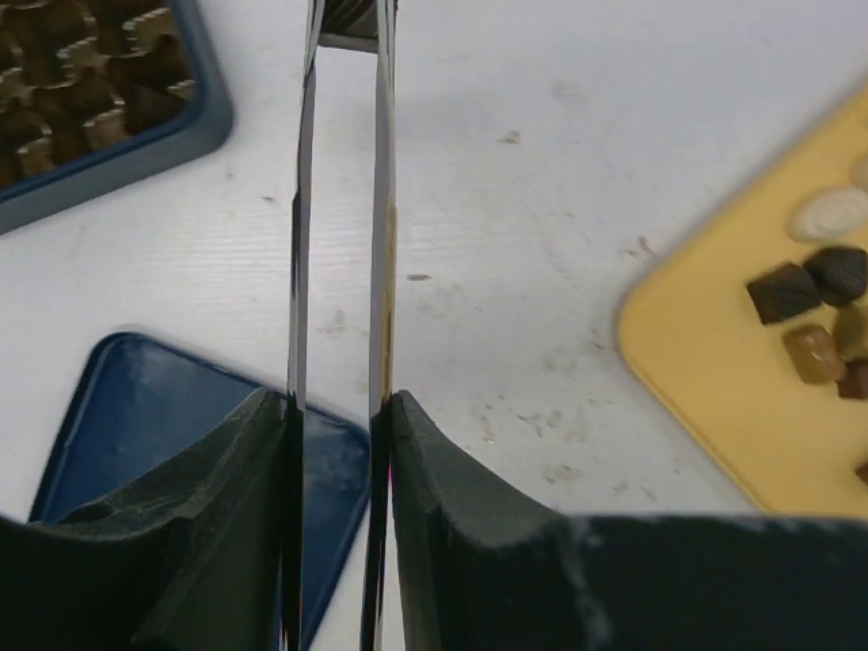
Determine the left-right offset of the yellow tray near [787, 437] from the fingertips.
245 mm right
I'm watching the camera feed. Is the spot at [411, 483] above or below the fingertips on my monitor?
below
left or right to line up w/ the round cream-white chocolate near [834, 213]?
right
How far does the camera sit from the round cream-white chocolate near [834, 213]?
300 mm
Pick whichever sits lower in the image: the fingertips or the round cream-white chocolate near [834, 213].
the fingertips
